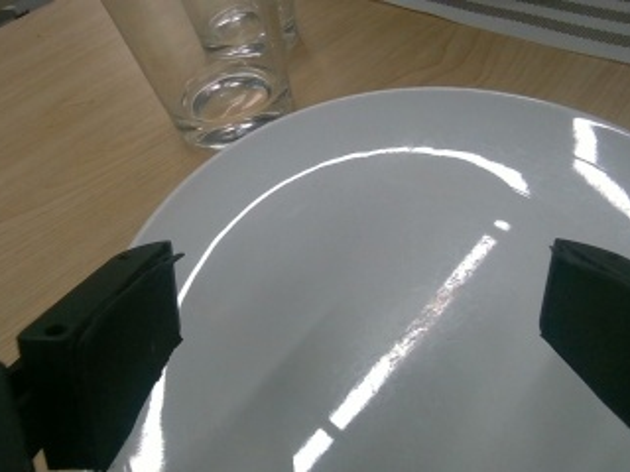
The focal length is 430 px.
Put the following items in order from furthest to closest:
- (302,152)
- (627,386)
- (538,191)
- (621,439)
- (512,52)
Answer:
(512,52) → (302,152) → (538,191) → (621,439) → (627,386)

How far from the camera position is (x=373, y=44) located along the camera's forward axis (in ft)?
0.835

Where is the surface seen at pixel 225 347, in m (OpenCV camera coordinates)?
(-0.031, 0.038, 0.146)

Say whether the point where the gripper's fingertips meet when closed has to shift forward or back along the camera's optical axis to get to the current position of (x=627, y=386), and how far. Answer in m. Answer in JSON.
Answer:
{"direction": "back", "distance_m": 0.040}

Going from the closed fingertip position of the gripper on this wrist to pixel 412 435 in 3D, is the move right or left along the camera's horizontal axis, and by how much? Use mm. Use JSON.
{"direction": "right", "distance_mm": 19}

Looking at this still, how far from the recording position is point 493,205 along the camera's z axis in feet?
0.532

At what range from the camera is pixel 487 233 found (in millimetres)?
156

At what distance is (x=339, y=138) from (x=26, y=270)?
0.150m

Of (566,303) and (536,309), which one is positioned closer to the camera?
(566,303)

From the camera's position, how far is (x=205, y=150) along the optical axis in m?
0.217

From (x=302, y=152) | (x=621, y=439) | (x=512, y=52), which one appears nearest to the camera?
(x=621, y=439)

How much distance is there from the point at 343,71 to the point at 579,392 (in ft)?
0.632

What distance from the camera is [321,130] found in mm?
184

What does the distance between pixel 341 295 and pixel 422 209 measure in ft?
0.156

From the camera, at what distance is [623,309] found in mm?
73

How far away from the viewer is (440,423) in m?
0.123

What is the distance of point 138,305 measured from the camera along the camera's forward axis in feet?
0.247

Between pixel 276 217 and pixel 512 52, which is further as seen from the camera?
pixel 512 52

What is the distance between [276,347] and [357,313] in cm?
3.0

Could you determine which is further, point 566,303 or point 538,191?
point 538,191

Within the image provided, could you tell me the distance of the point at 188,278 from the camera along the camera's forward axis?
0.520 ft

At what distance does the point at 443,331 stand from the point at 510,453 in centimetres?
3.8

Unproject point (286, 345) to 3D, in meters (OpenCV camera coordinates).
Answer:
(-0.010, 0.037, 0.144)

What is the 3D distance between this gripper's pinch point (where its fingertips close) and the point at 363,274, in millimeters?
44

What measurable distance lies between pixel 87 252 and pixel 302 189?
100 mm

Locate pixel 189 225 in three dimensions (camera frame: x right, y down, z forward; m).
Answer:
(-0.048, -0.004, 0.165)

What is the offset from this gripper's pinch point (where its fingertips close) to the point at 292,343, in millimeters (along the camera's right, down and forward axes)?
(-17, 29, 31)
